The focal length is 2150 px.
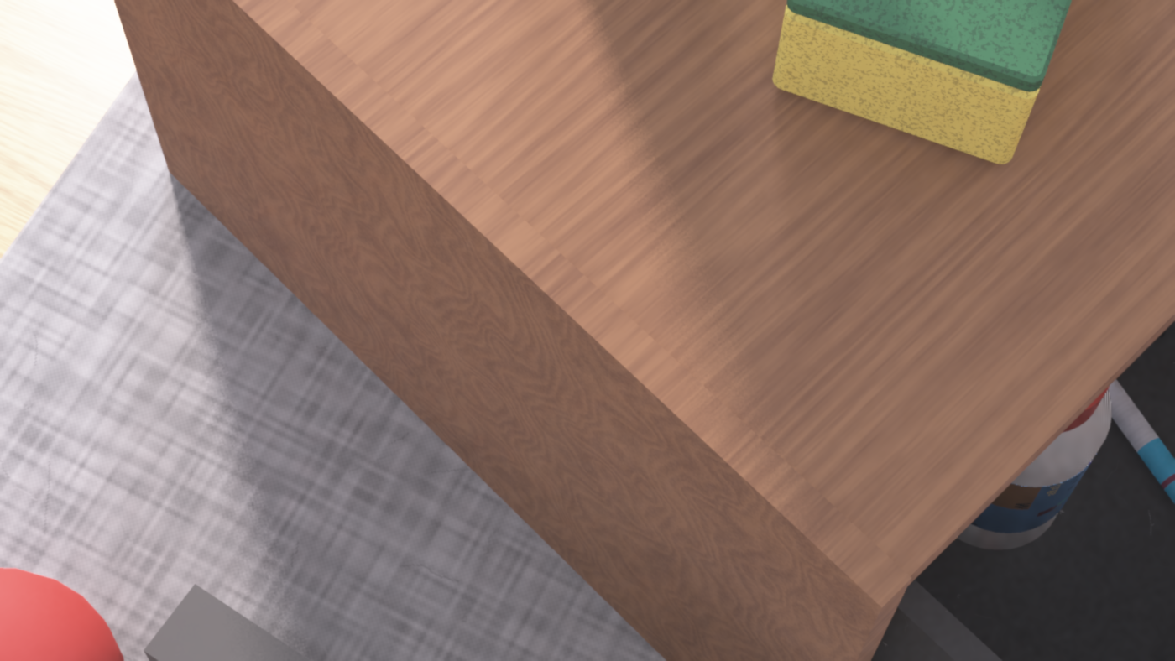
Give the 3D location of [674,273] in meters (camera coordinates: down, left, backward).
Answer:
(-0.013, -0.020, -0.500)

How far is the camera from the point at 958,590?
636 millimetres

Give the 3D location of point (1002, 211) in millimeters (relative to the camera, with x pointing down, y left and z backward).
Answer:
(-28, -98, -508)

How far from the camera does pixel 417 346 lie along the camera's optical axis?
2.016 feet

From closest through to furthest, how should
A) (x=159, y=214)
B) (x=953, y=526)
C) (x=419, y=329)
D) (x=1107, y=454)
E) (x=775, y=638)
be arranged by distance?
1. (x=953, y=526)
2. (x=775, y=638)
3. (x=419, y=329)
4. (x=1107, y=454)
5. (x=159, y=214)

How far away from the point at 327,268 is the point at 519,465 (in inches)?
3.23

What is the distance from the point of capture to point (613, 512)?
0.58 m

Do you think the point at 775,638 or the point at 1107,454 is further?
the point at 1107,454

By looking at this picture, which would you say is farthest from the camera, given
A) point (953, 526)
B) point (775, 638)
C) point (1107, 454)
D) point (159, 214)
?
point (159, 214)

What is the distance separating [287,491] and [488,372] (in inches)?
4.39

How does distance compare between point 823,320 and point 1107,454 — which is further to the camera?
point 1107,454

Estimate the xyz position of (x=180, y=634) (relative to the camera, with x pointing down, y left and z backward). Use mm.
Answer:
(85, 114, -603)

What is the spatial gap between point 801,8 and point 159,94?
0.24 meters

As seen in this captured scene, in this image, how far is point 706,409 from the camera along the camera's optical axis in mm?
485

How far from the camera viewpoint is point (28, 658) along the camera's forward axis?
0.57 m

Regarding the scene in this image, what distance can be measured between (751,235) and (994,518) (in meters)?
0.16

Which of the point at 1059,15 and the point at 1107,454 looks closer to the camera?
the point at 1059,15

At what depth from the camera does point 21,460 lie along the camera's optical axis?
0.66 metres

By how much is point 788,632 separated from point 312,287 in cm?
20.8

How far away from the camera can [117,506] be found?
65.5 cm

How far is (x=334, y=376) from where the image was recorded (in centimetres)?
67.5

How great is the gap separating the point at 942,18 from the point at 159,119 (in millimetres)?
282

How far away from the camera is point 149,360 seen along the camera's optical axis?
67.6 cm
